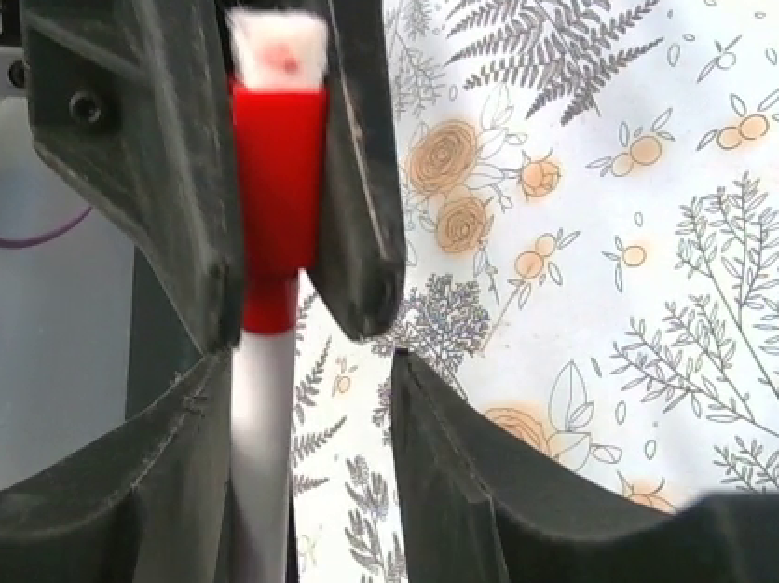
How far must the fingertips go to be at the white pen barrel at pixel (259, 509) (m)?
0.042 m
